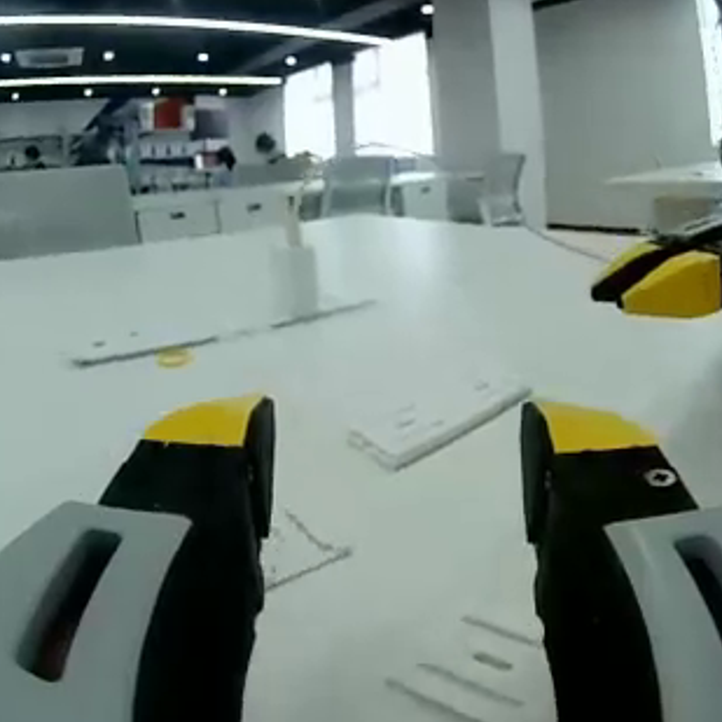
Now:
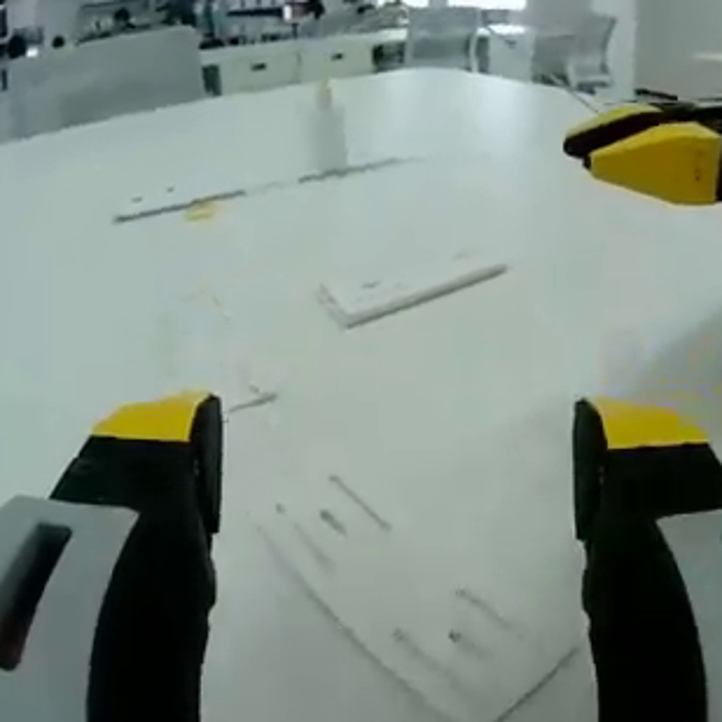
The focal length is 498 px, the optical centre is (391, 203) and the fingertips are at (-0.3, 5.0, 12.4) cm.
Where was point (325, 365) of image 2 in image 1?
[390, 511]
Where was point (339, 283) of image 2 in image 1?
[371, 425]
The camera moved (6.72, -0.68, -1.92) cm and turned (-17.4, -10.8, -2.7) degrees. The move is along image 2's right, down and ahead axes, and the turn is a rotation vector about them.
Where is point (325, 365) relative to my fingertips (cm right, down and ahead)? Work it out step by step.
Same point in image 1: (390, 511)
Lens distortion: large, but it mostly cancels out here
With the camera's turn undone = (390, 511) rotated by (17.4, 10.8, 2.7) degrees = (470, 334)
Shift in x = 470 - 325 = 145 px
Pixels from centre = 470 - 391 = 79 px
Depth = (focal length × move right - pixels from centre × move ahead) / shift = (498 × 6.72 - 79 × (-1.92)) / 145 = (3346.56 - (-151.68)) / 145 = 3498.24 / 145 = 24.1 cm
Right of the camera ≈ -3.3 cm
Down from the camera ≈ 8.2 cm
Offset = (right, down, depth) - fingertips = (-3.3, 8.2, 24.1) - (-0.3, 5.0, 12.4) = (-3.0, 3.2, 11.7) cm
Between the fingers? no
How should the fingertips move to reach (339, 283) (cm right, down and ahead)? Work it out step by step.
Same point in image 1: (371, 425)
Lens distortion: large, but it mostly cancels out here
With the camera's turn undone = (371, 425) rotated by (17.4, 10.8, 2.7) degrees = (458, 263)
Shift in x = 458 - 339 = 119 px
Pixels from centre = 458 - 391 = 67 px
Depth = (focal length × move right - pixels from centre × move ahead) / shift = (498 × 6.72 - 67 × (-1.92)) / 119 = (3346.56 - (-128.64)) / 119 = 3475.2 / 119 = 29.2 cm
Right of the camera = (x - centre x) × depth / focal length = (339 - 391) × 29.2 / 498 = -3.0 cm
Down from the camera = (y - centre y) × depth / focal length = (283 - 203) × 29.2 / 498 = 4.7 cm
Offset = (right, down, depth) - fingertips = (-3.0, 4.7, 29.2) - (-0.3, 5.0, 12.4) = (-2.7, -0.3, 16.8) cm
Between the fingers? no
